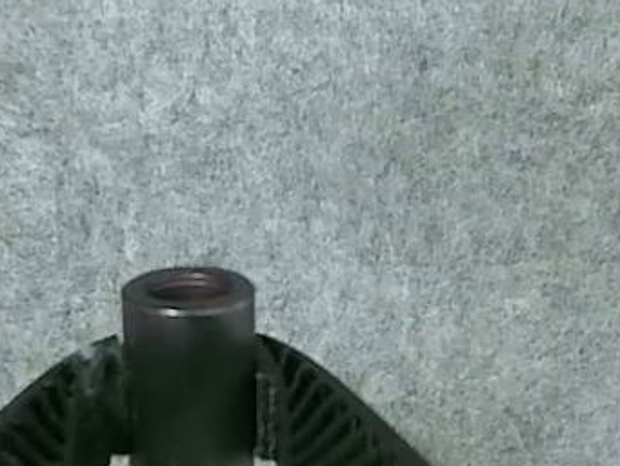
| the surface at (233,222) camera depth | 8.3 inches |
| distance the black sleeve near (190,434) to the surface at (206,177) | 3.7 inches |
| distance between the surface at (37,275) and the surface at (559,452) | 6.1 inches |
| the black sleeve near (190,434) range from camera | 4.9 inches |
